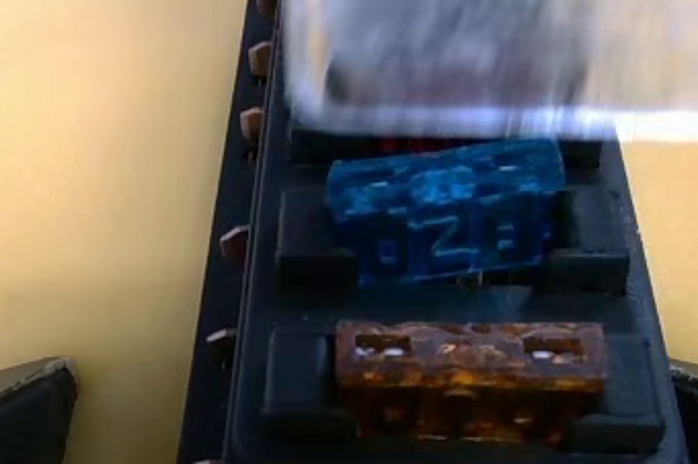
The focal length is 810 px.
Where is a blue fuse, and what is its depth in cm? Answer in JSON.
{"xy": [464, 210], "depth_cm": 7.5}
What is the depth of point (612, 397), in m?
0.066
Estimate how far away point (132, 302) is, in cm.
10.7
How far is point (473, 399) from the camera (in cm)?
6.4
